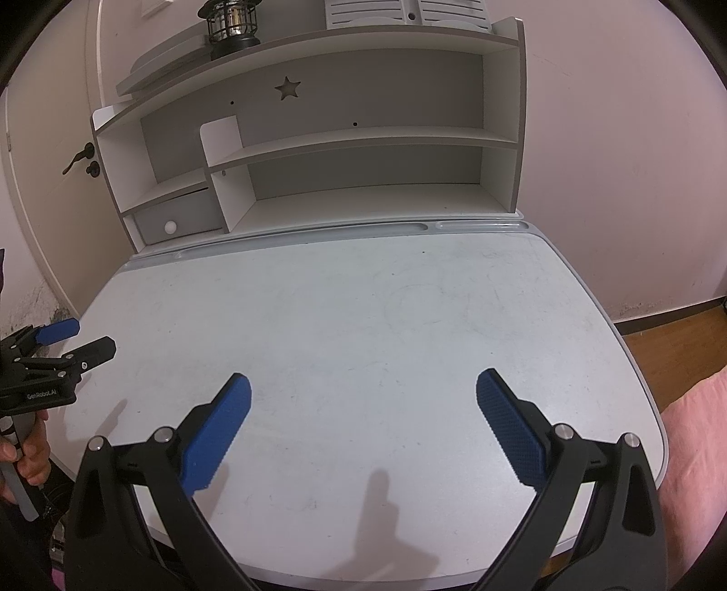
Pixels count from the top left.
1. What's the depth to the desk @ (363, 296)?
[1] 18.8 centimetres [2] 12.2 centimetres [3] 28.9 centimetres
[3]
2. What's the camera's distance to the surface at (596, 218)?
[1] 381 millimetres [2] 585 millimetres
[2]
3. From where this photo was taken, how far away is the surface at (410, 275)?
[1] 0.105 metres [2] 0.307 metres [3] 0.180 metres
[2]
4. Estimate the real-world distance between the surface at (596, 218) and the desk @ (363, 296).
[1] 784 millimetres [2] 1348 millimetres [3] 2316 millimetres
[1]
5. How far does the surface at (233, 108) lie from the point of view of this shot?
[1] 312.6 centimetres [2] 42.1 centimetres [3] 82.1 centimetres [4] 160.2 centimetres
[2]
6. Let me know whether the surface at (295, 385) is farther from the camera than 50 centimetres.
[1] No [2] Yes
[1]
